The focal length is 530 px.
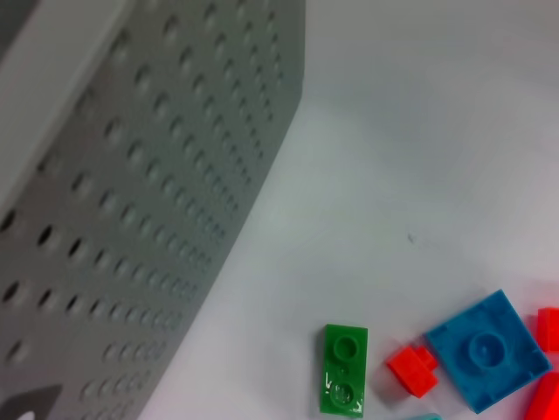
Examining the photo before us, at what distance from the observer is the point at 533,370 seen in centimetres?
18.7

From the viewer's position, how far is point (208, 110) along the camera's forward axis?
12.3 centimetres

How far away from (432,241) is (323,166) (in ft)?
0.17

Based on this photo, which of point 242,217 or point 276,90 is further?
point 242,217

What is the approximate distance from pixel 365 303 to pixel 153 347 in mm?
83

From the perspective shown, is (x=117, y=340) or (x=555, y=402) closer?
(x=117, y=340)

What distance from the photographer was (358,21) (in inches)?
9.12

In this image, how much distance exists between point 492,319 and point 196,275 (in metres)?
0.11

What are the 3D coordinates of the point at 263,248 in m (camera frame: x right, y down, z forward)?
(-0.004, 0.014, 0.214)

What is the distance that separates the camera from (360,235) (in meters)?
0.21

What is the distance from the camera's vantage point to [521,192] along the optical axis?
0.21 metres

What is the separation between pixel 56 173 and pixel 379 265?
0.15 metres

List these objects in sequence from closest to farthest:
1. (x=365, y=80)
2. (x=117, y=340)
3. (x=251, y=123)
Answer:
1. (x=117, y=340)
2. (x=251, y=123)
3. (x=365, y=80)

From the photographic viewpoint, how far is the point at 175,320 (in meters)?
0.18

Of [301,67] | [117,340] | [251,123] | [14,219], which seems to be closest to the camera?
[14,219]

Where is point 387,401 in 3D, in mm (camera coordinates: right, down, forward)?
(42, 69, 198)

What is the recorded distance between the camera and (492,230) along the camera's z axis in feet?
0.68

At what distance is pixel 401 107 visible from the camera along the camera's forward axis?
0.728 ft

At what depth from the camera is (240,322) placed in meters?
0.21

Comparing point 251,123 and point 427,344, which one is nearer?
point 251,123

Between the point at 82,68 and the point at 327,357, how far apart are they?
155 mm

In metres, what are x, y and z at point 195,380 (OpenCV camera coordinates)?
(-0.030, 0.064, 0.205)

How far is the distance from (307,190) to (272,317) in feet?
0.17
